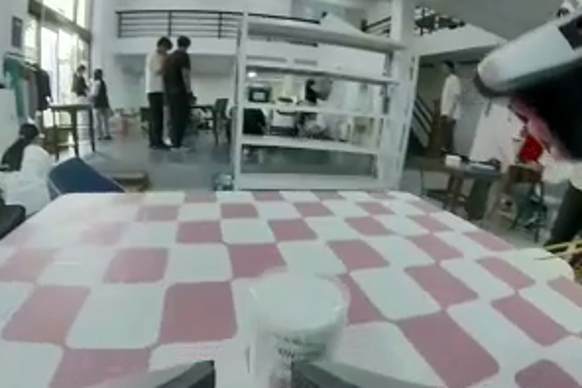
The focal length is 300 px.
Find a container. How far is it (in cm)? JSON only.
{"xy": [293, 333], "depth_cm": 14.5}
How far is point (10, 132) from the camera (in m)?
2.861
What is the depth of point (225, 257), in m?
0.357
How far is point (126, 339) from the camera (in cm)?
21.5
